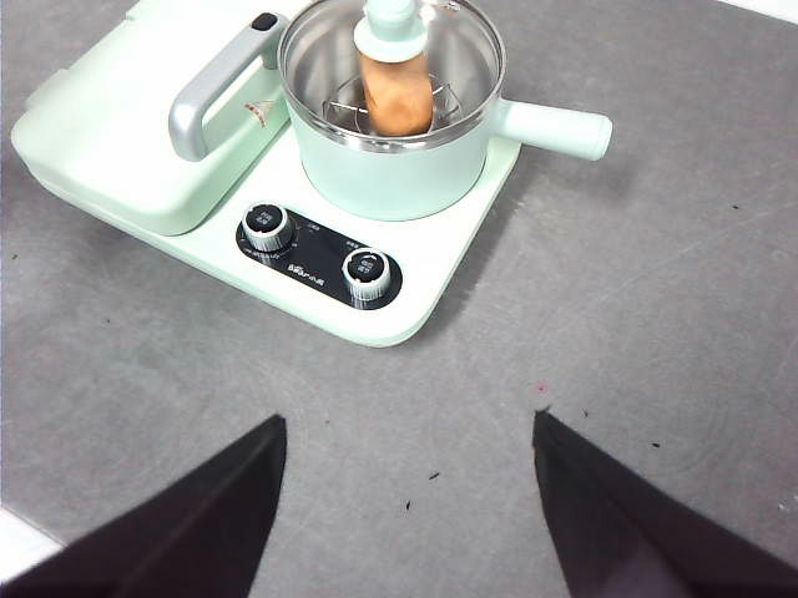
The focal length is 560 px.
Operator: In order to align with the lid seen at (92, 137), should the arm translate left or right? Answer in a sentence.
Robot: Pretty sure it's left.
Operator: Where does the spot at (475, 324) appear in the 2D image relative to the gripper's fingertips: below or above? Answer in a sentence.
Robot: The spot at (475, 324) appears above the gripper's fingertips in the 2D image.
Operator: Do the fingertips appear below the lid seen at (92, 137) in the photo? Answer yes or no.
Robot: Yes.
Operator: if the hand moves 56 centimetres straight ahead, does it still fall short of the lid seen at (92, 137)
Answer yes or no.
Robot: No.
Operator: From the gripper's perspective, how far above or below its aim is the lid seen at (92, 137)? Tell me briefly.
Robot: Estimate: 3.0 centimetres up.
